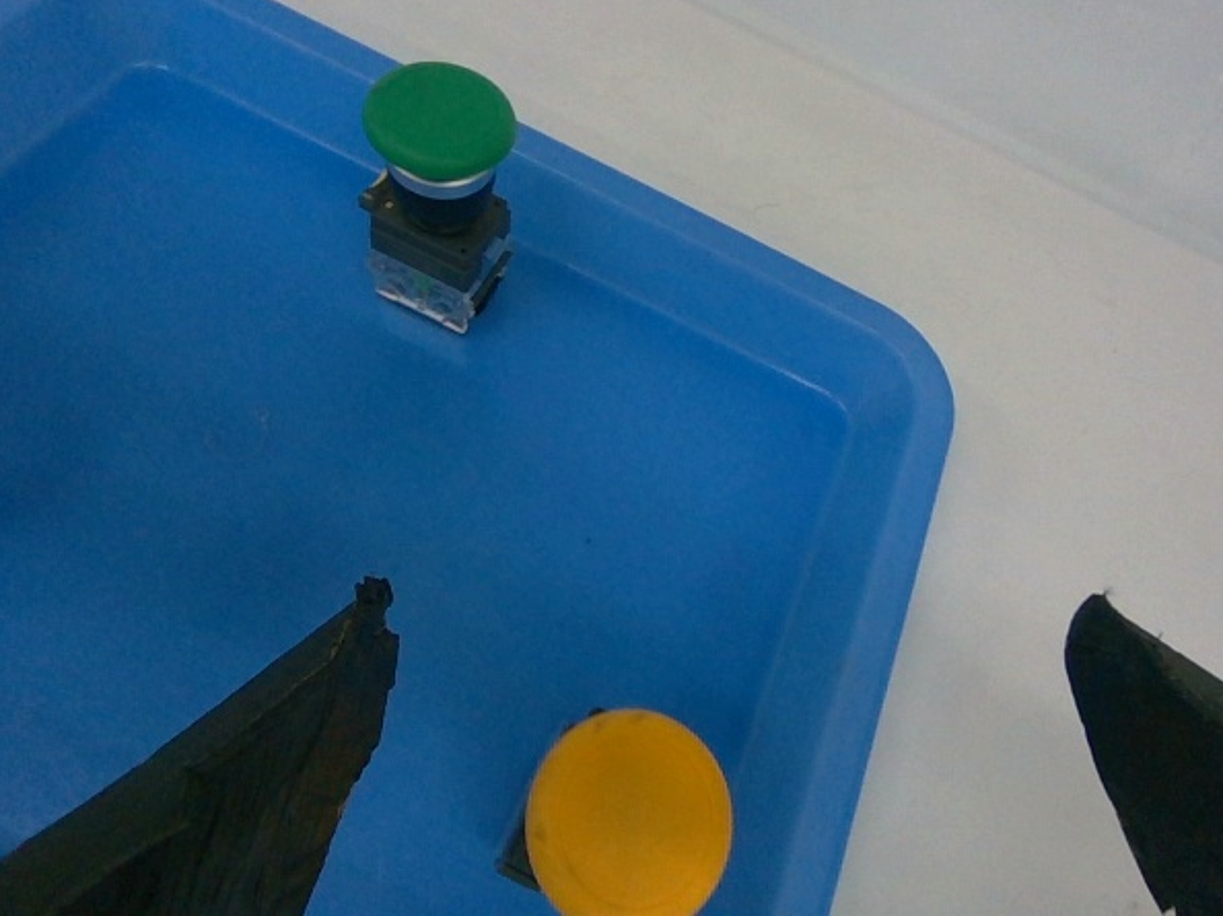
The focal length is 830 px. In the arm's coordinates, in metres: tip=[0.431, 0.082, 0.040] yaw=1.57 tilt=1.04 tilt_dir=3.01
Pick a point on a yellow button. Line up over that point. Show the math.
Yellow button: pixel (626, 816)
Where the gripper would land: (631, 724)
Offset right in the picture: about 0.000 m
Offset up in the picture: about -0.016 m
Picture right, in the arm's axes = (cos(yaw), sin(yaw)) = (cos(1.57), sin(1.57)) = (0.001, 1.000)
Picture up, in the arm's axes = (-sin(yaw), cos(yaw)) = (-1.000, 0.001)
Move = offset right * picture right + offset up * picture up = 0.000 * (0.001, 1.000) + (-0.016) * (-1.000, 0.001) = (0.016, 0.000) m
Goal = tip + move = (0.431, 0.082) + (0.016, 0.000) = (0.447, 0.082) m
Length of the move = sqrt(0.016^2 + 0.000^2) = 0.016 m
Lined up to begin with (within 0.02 m)? 0.016 < 0.02, so yes
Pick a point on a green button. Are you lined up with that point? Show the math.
Green button: pixel (439, 122)
Where the gripper would land: (631, 724)
Offset right in the picture: about -0.055 m
Offset up in the picture: about 0.141 m
Picture right, in the arm's axes = (cos(yaw), sin(yaw)) = (cos(1.57), sin(1.57)) = (0.001, 1.000)
Picture up, in the arm's axes = (-sin(yaw), cos(yaw)) = (-1.000, 0.001)
Move = offset right * picture right + offset up * picture up = -0.055 * (0.001, 1.000) + 0.141 * (-1.000, 0.001) = (-0.141, -0.055) m
Goal = tip + move = (0.431, 0.082) + (-0.141, -0.055) = (0.290, 0.027) m
Length of the move = sqrt((-0.141)^2 + (-0.055)^2) = 0.151 m
Lined up (within 0.02 m)? 0.151 >= 0.02, so no
